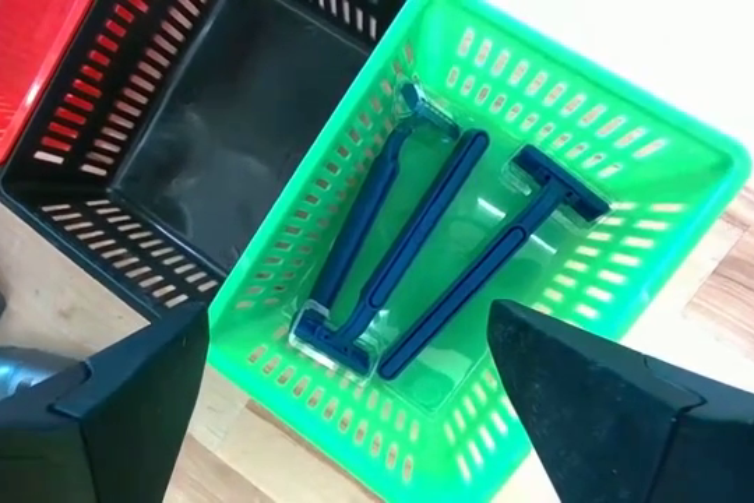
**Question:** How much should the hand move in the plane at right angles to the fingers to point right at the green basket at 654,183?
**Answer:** right by 10.8 centimetres / up by 2.2 centimetres

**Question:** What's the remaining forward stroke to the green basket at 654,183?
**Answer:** 6.2 centimetres

